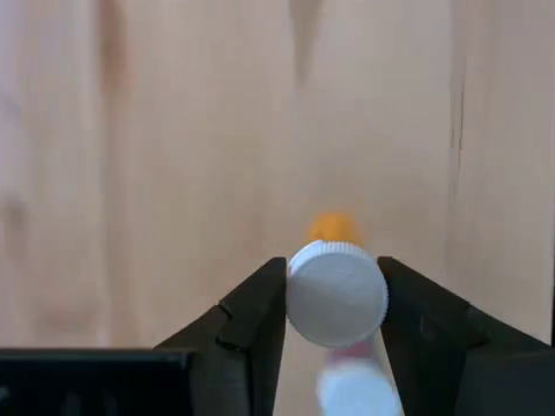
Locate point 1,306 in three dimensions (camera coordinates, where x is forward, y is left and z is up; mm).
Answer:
(221, 157, -56)

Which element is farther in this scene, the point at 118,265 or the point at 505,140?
the point at 118,265

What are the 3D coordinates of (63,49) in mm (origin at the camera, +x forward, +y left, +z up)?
(207, 114, 85)

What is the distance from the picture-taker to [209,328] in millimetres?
65

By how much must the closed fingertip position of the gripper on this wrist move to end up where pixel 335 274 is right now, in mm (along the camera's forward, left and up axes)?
(-17, 3, 4)

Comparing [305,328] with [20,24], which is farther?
[20,24]

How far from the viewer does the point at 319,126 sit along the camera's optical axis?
0.19 meters

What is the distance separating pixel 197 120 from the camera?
0.20 m

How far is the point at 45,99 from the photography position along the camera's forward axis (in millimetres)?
210

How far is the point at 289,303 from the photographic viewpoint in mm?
93

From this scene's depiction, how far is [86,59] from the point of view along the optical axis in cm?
20.6

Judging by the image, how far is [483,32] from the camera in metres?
0.18

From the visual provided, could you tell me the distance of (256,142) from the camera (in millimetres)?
197

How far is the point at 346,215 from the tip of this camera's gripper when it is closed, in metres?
0.09

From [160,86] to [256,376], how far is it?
0.574 feet

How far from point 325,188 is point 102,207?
122 millimetres

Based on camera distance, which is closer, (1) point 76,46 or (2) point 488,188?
(2) point 488,188

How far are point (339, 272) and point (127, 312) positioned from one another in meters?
0.16

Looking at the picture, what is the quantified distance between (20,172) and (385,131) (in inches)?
7.86

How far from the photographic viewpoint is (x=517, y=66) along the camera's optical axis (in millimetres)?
176

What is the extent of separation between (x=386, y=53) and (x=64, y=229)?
0.645 feet

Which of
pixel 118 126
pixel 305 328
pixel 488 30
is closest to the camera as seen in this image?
pixel 305 328

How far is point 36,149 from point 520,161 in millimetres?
256

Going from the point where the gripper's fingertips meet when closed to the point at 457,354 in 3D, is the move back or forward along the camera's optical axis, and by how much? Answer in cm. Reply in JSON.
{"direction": "back", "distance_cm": 4.9}

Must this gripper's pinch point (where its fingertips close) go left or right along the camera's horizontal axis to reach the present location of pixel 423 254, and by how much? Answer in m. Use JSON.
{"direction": "right", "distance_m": 0.059}

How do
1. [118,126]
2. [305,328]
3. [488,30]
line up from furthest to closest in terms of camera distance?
1. [118,126]
2. [488,30]
3. [305,328]

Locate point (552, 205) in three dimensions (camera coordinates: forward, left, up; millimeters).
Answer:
(179, -138, 1)
